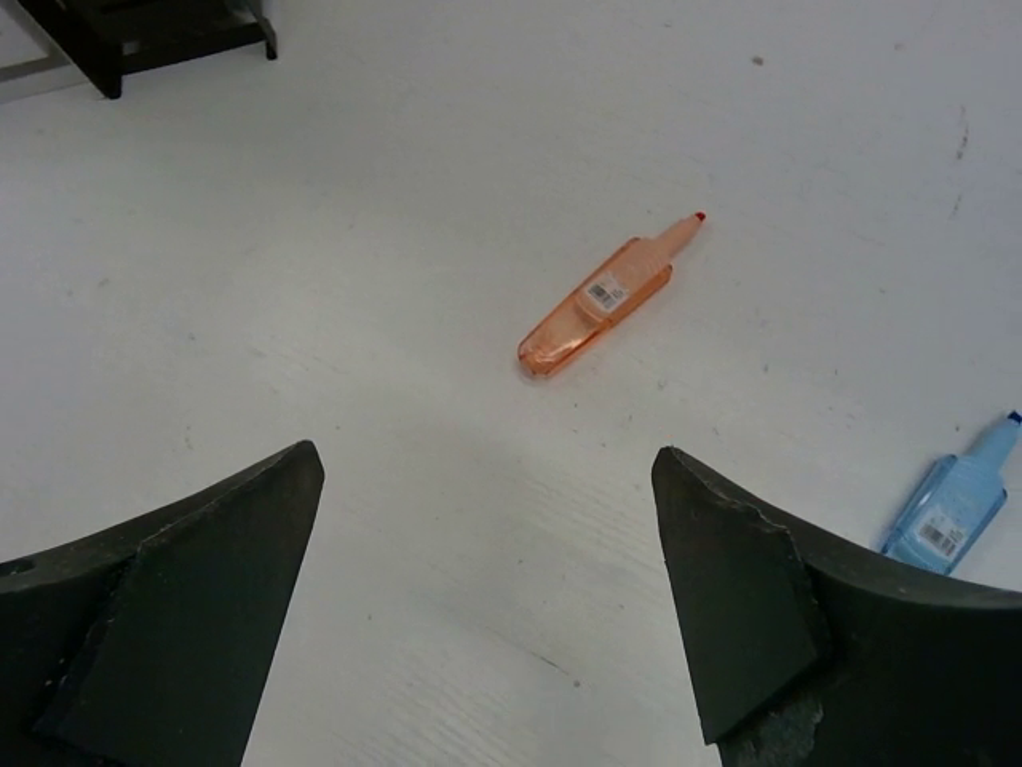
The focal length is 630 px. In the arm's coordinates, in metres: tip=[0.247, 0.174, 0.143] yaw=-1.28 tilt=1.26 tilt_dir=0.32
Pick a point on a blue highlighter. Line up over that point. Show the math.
Blue highlighter: at (960, 496)
Where the gripper would land: (530, 540)
Error right in the picture ≈ 0.172 m
Error up in the picture ≈ 0.013 m
Picture right, in the arm's axes = (cos(yaw), sin(yaw)) = (cos(-1.28), sin(-1.28)) = (0.287, -0.958)
Picture up, in the arm's axes = (-sin(yaw), cos(yaw)) = (0.958, 0.287)
Move = error right × picture right + error up × picture up = 0.172 × (0.287, -0.958) + 0.013 × (0.958, 0.287) = (0.062, -0.161) m
New position = tip + move = (0.247, 0.174) + (0.062, -0.161) = (0.309, 0.013) m
Distance to move = √(0.062² + (-0.161)²) = 0.173 m
Already lined up (within 0.02 m)? 0.173 ≥ 0.02, so no
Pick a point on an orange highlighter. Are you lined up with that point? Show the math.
Orange highlighter: at (636, 270)
Where the gripper would land: (530, 540)
Error right in the picture ≈ 0.052 m
Error up in the picture ≈ 0.121 m
Picture right, in the arm's axes = (cos(yaw), sin(yaw)) = (cos(-1.28), sin(-1.28)) = (0.287, -0.958)
Picture up, in the arm's axes = (-sin(yaw), cos(yaw)) = (0.958, 0.287)
Move = error right × picture right + error up × picture up = 0.052 × (0.287, -0.958) + 0.121 × (0.958, 0.287) = (0.131, -0.015) m
New position = tip + move = (0.247, 0.174) + (0.131, -0.015) = (0.378, 0.159) m
Distance to move = √(0.131² + (-0.015)²) = 0.132 m
Lined up (within 0.02 m)? 0.132 ≥ 0.02, so no
